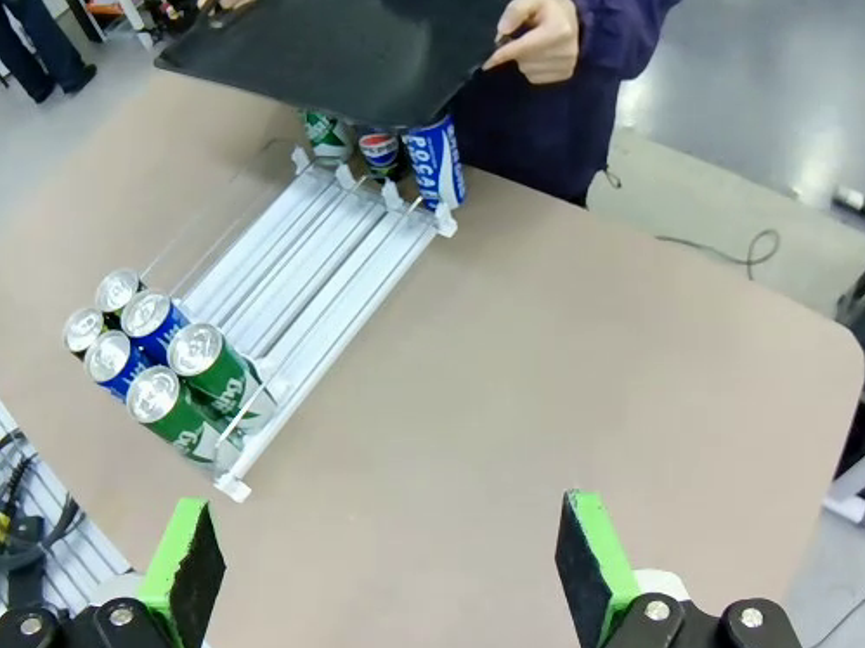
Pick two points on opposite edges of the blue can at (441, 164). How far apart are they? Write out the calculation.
Actual size ~ 4.9 cm
Endpoints: (415, 173), (458, 159)
Size in the image = sqrt((458 - 415)**2 + (173 - 159)**2) = 45 px
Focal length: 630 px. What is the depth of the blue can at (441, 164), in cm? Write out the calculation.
Depth = focal length * actual size / size in the image = 630 * 4.9 / 45 = 68.6 cm
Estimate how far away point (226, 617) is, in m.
0.52
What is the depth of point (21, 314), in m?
0.79
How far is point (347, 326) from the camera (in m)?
0.66
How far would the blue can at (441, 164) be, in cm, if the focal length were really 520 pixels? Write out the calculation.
Depth = focal length * actual size / size in the image = 520 * 4.9 / 45 = 56.6 cm
